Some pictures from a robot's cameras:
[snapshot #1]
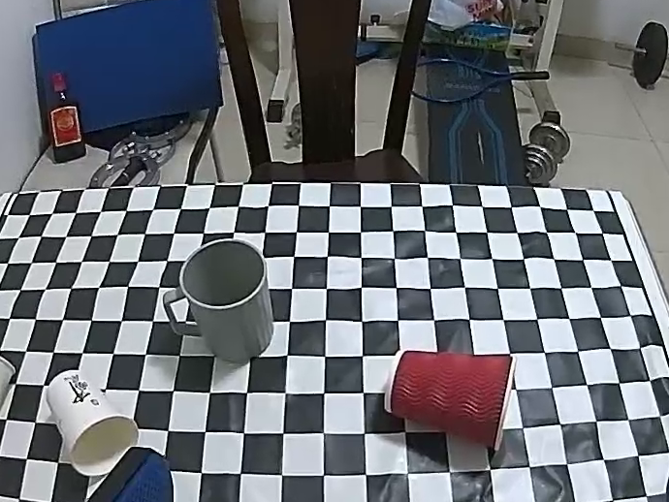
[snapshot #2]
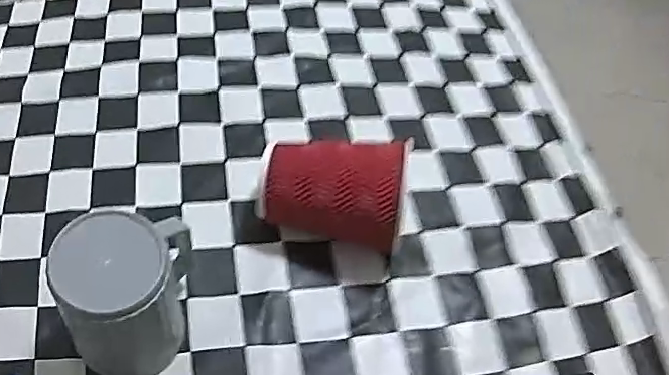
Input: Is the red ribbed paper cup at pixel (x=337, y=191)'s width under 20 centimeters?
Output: Yes.
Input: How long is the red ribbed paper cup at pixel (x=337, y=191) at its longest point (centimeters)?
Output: 10.5
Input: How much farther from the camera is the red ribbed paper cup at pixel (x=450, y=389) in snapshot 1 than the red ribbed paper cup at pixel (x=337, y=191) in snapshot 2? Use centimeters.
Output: 6.8
